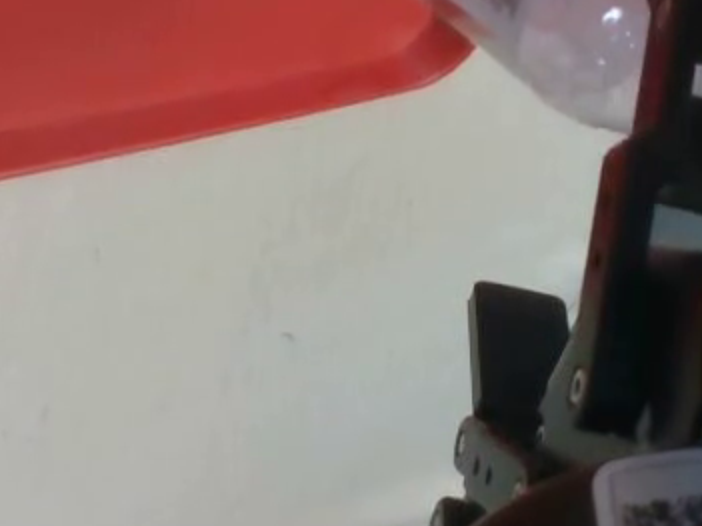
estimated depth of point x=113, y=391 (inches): 21.4
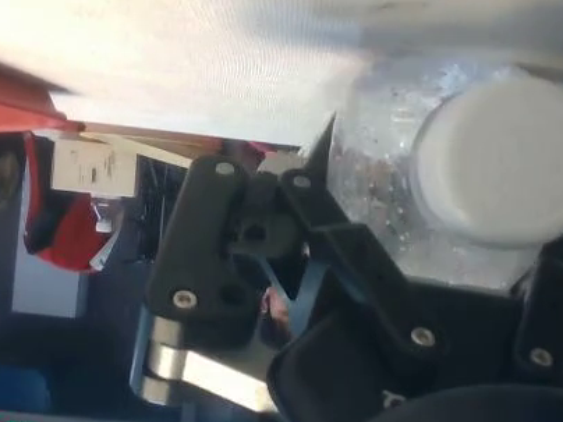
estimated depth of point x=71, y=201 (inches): 88.0
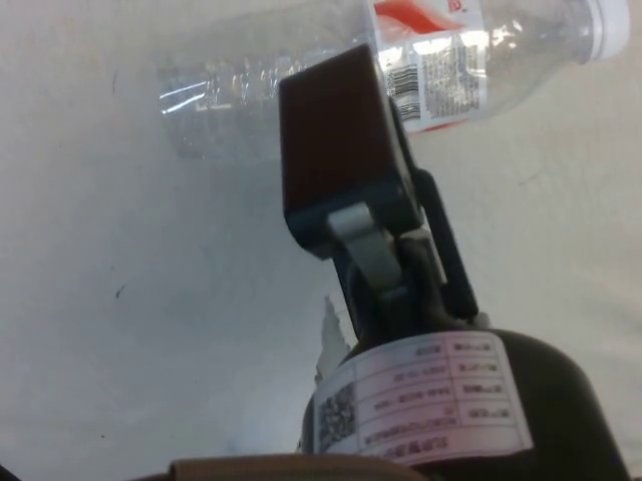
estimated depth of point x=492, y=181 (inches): 15.8
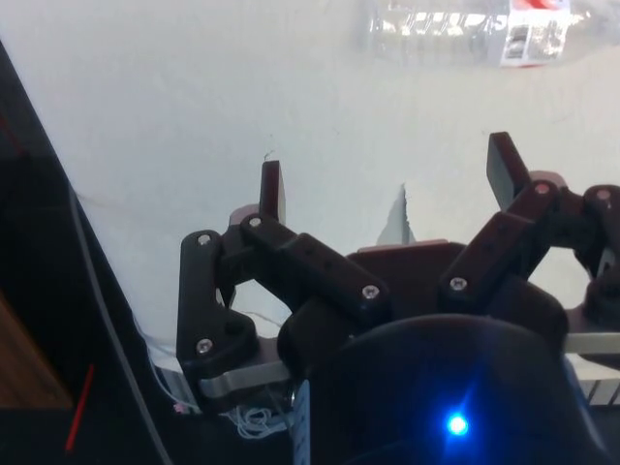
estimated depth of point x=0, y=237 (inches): 51.9
